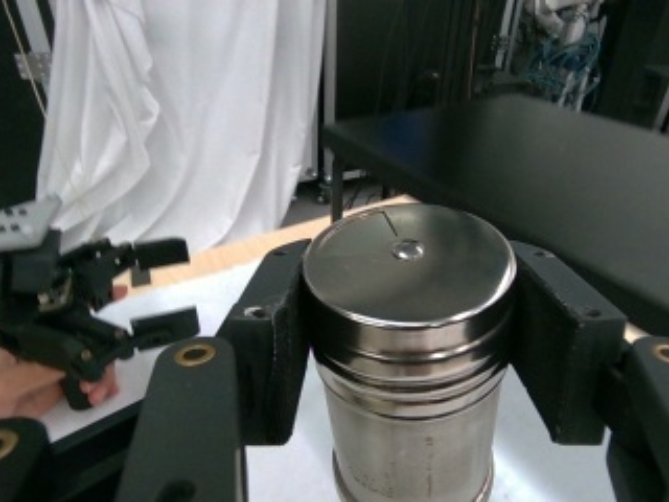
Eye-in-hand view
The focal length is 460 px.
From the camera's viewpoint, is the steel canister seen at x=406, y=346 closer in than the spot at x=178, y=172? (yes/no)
Yes
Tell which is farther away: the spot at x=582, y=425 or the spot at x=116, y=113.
spot at x=116, y=113
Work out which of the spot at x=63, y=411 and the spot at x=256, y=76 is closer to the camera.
spot at x=63, y=411
